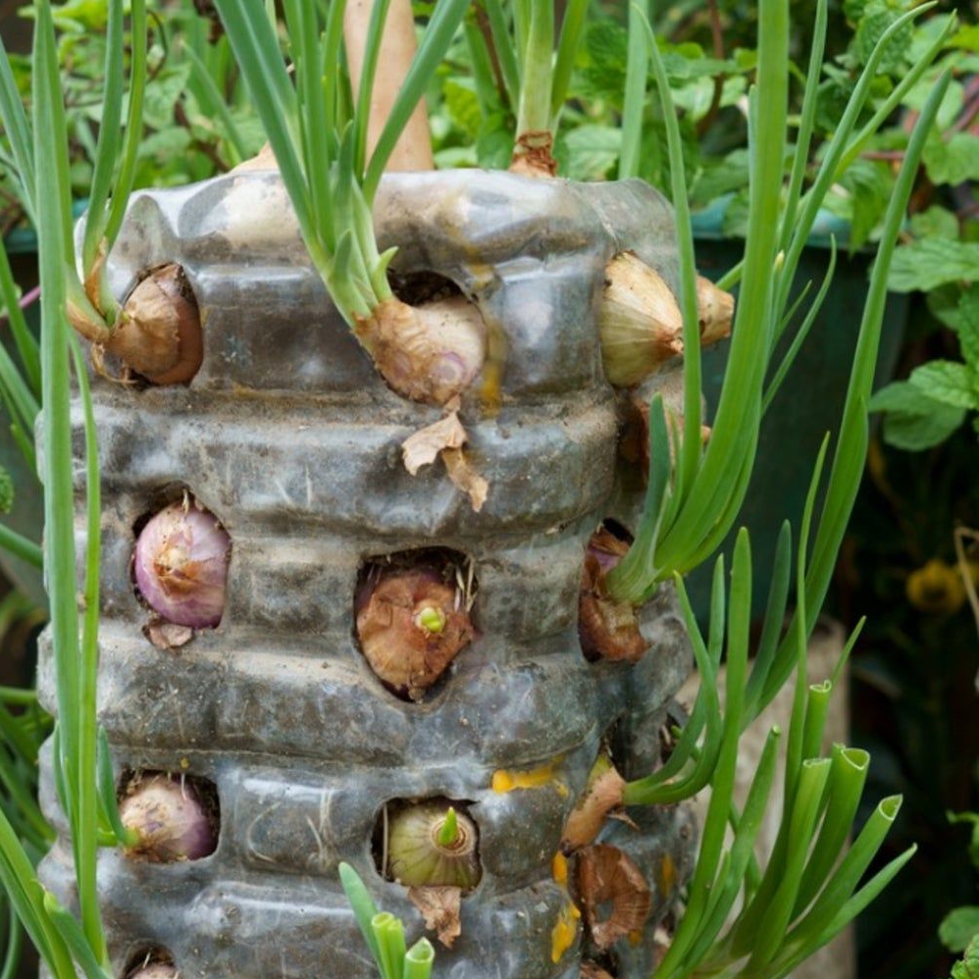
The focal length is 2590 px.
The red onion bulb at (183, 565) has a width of 2.3 cm.
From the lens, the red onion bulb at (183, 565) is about 61.5 cm away.
